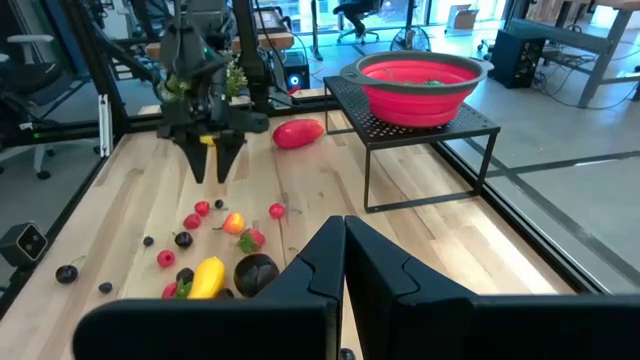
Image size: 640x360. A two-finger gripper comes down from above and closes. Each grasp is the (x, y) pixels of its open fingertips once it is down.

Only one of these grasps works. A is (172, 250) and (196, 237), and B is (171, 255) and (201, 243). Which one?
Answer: A

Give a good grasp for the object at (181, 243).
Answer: [[169, 249], [199, 237]]

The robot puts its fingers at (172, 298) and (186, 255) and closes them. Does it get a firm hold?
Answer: No

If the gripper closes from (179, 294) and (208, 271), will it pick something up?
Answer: No

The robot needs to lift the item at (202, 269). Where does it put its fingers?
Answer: [[171, 312], [180, 265]]

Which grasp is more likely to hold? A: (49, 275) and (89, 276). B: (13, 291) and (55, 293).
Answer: A

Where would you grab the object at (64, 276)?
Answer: [[51, 288], [86, 267]]

